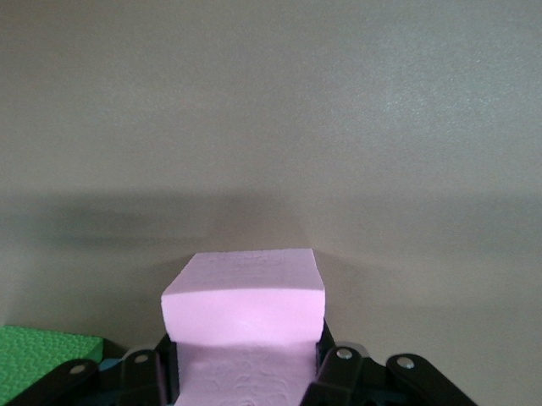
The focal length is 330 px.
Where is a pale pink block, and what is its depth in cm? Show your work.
Pixel: (262, 298)
Endpoints: (161, 303), (323, 295)
Apparent span = sqrt((323 - 161)**2 + (303 - 295)**2) = 162 px
True span ~ 6.0 cm
Distance from the camera = focal length * true span / apparent span = 330 * 6.0 / 162 = 12.2 cm
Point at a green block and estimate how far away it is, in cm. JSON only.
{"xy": [30, 351], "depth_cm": 17.3}
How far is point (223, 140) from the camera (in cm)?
16.9
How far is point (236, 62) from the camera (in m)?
0.163
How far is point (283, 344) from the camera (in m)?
0.123
